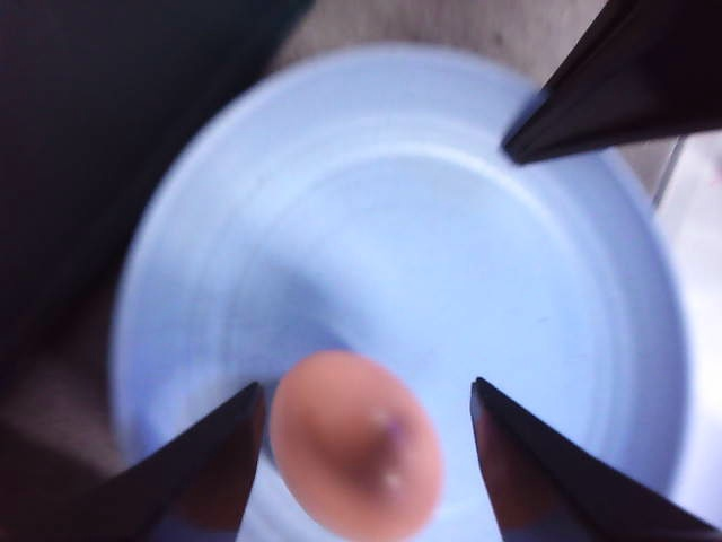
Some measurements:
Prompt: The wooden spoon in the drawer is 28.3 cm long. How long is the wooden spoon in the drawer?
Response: 28.3 cm

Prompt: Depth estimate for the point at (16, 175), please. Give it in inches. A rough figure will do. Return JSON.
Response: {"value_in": 8}

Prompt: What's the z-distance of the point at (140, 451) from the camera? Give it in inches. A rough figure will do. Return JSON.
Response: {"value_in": 6}

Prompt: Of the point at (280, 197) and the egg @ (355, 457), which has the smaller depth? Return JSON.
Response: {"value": "egg @ (355, 457)"}

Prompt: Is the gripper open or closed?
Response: It's open.

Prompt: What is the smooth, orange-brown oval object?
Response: An egg.

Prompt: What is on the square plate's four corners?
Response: The plate is round, so it has no corners.

